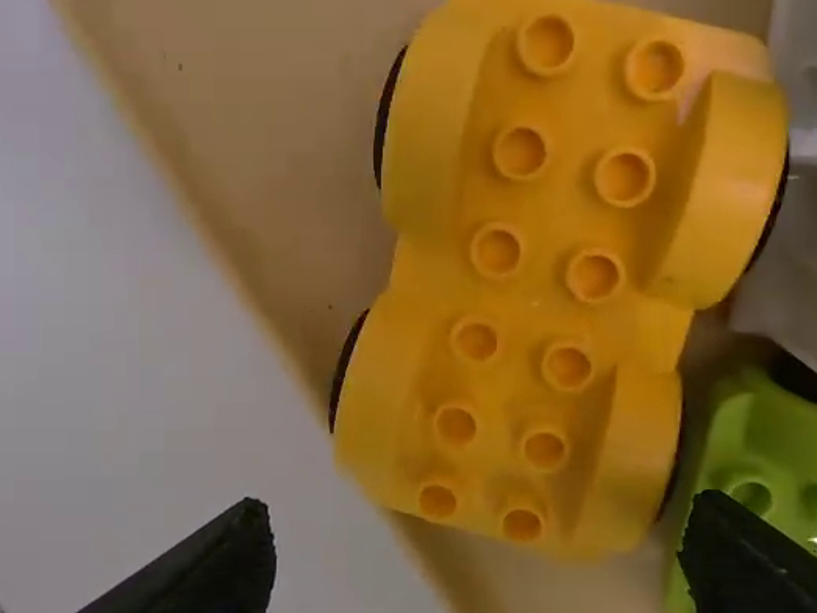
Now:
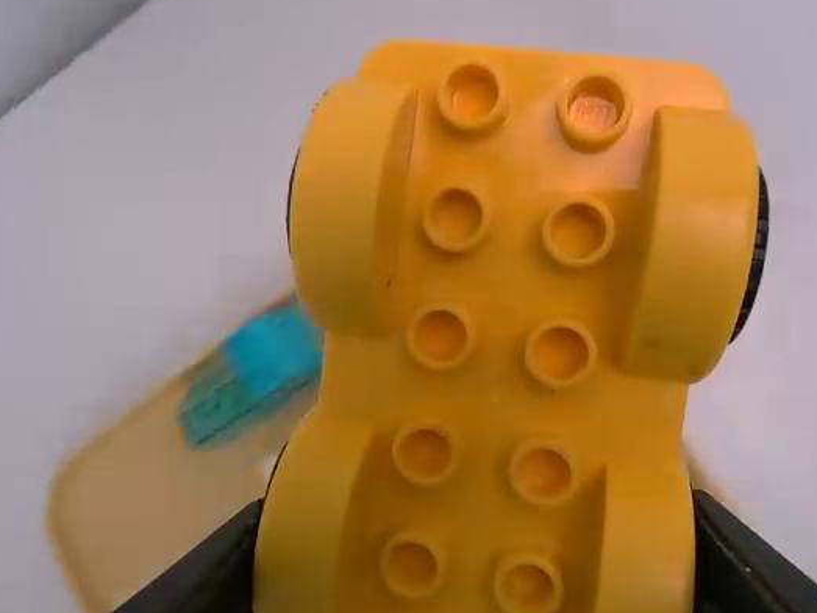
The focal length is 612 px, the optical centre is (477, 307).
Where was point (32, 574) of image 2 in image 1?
[9, 172]
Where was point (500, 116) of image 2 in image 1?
moved
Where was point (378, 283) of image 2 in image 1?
moved
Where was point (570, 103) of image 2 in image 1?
moved
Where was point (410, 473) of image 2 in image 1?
moved
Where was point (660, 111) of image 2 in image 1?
moved
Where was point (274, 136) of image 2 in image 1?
out of view
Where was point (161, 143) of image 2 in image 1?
out of view
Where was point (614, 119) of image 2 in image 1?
moved
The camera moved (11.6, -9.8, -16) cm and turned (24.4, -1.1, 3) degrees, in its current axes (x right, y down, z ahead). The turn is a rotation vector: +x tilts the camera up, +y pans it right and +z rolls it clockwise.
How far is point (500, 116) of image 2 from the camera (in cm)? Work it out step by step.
In image 1: it moved, so can't triangulate
Depth by eye ≈ 7.3 cm
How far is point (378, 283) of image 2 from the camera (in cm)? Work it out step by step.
In image 1: it moved, so can't triangulate
Depth by eye ≈ 7.3 cm
